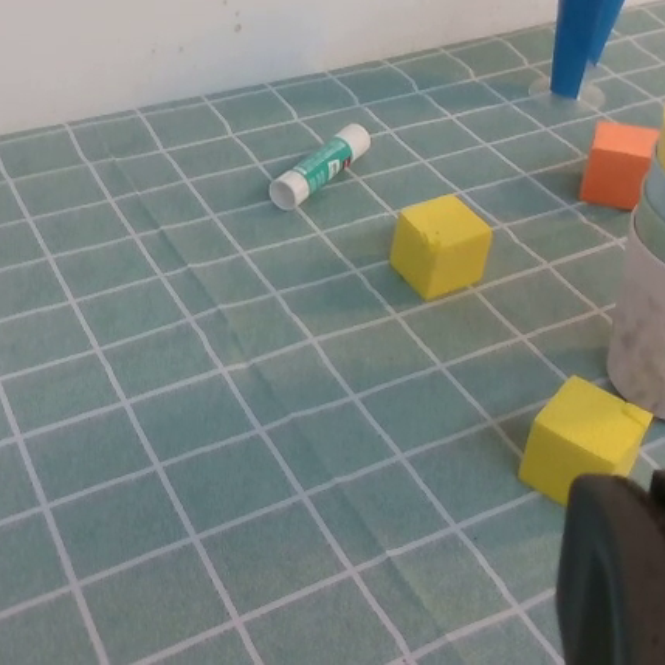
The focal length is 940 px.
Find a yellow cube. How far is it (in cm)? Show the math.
Location: (583, 437)
Edges: (553, 499), (610, 392)
Apparent size = sqrt((610 - 553)^2 + (499 - 392)^2) = 121 px
Physical size ≈ 4.9 cm
Distance = focal length * physical size / apparent size = 940 * 4.9 / 121 = 38.1 cm
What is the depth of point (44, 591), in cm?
34.3
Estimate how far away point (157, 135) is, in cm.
60.1
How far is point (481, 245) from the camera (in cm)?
47.7
